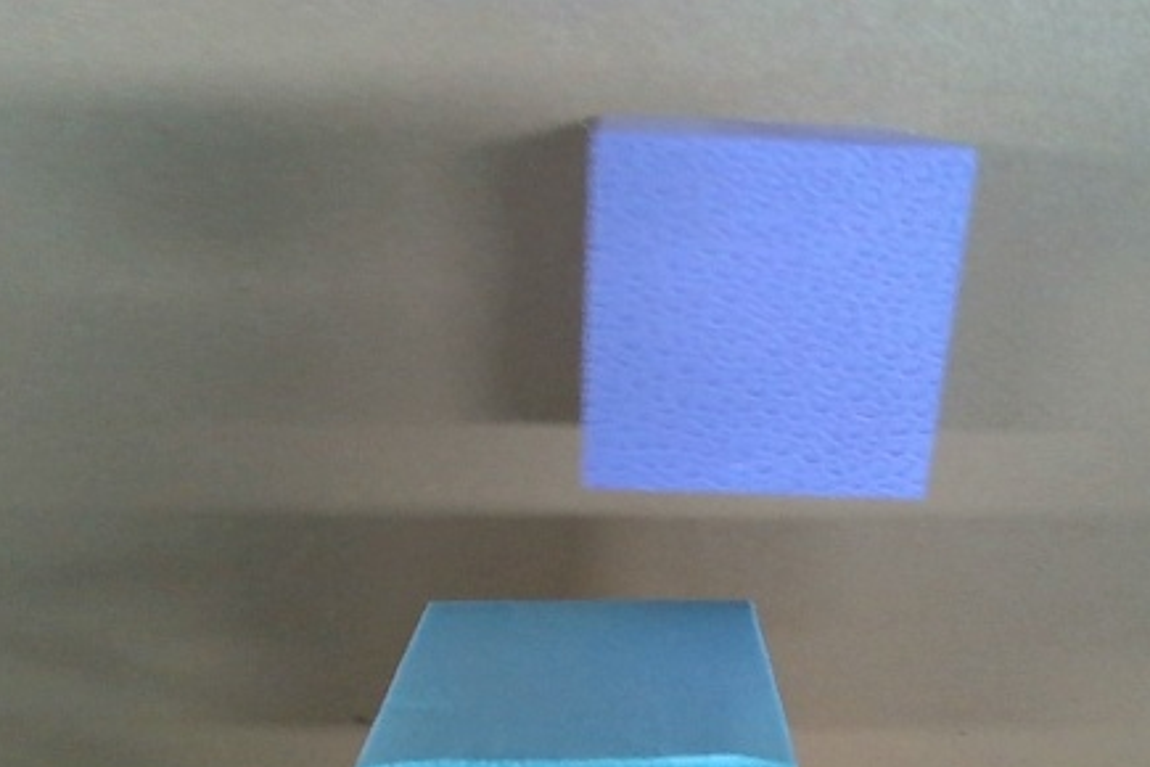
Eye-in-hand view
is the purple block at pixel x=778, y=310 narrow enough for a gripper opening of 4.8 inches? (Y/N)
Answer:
Y
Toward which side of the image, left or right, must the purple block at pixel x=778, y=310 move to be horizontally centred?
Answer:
left
